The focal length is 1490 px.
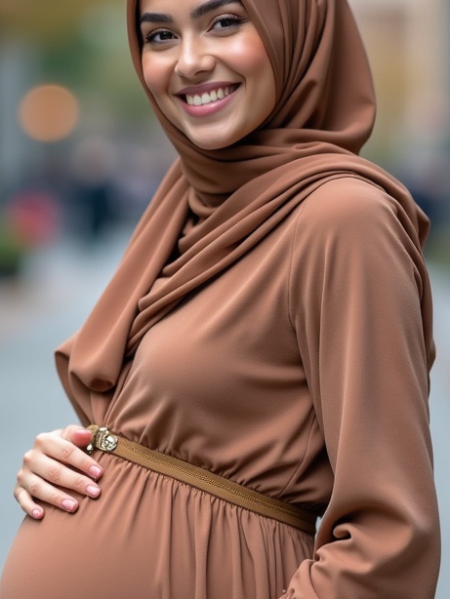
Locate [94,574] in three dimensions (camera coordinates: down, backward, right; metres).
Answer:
(0.42, -2.30, -0.20)

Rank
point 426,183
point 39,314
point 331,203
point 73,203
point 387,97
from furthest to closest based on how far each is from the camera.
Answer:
point 387,97, point 73,203, point 426,183, point 39,314, point 331,203

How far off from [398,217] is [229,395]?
364 millimetres

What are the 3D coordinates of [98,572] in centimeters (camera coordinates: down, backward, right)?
(42, -230, -20)

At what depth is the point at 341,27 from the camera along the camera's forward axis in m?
2.41

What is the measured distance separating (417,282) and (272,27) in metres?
0.44

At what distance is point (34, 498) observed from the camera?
8.10 ft

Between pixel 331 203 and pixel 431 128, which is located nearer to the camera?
pixel 331 203

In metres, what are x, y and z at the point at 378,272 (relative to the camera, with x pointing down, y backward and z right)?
(-0.04, -2.09, 0.21)

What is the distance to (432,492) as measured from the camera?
213 cm

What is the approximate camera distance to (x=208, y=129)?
7.52ft

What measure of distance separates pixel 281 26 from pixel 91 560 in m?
0.87

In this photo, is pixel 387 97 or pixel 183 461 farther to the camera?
pixel 387 97

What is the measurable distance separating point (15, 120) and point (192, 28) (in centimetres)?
5051

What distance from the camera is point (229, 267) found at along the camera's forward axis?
7.43 feet

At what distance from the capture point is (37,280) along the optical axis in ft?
78.1

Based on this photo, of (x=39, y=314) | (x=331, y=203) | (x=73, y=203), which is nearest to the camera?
(x=331, y=203)

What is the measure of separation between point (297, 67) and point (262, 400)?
1.72ft

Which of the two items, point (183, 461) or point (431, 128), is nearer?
point (183, 461)

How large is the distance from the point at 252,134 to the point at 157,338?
0.36 meters

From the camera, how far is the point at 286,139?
233cm

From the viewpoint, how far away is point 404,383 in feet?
6.90

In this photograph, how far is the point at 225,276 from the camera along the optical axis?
226 centimetres
